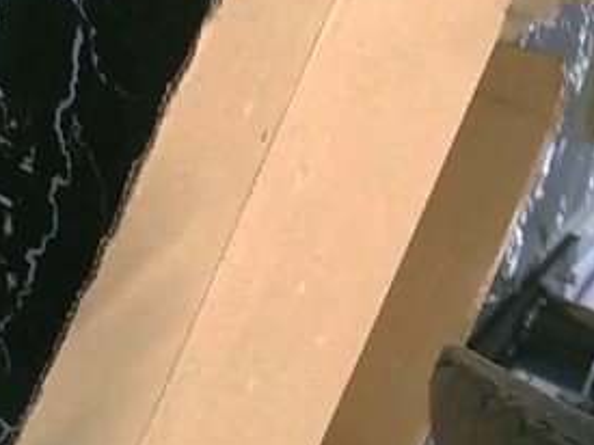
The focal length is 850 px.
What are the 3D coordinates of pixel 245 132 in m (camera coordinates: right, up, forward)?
(-0.011, 0.018, 0.174)

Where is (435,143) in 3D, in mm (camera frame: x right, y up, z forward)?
(40, 23, 254)

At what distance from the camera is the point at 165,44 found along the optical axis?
0.704 ft

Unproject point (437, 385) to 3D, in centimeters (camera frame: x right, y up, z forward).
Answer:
(2.3, -2.7, 14.5)

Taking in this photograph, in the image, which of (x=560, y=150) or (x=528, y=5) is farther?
(x=560, y=150)

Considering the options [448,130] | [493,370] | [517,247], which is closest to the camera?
[493,370]

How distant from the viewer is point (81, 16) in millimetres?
187

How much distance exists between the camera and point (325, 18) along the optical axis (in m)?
0.185

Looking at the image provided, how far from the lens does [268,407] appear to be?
0.221 m

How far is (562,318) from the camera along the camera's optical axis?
615mm

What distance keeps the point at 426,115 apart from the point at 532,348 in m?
0.412

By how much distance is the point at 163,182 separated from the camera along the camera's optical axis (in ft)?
0.512

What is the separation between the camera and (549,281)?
66.5 centimetres

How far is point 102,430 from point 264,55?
0.269 feet

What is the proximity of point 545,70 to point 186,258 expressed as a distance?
0.714ft

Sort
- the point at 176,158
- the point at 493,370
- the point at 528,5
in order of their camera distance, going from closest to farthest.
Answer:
the point at 493,370
the point at 176,158
the point at 528,5

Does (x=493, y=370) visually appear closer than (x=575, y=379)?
Yes

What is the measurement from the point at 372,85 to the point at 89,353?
10.0 centimetres

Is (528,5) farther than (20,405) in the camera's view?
Yes

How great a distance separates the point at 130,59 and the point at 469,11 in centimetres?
9.6

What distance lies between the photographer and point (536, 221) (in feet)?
1.961

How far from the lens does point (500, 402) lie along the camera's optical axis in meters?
0.115

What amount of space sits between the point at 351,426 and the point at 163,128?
0.222 meters
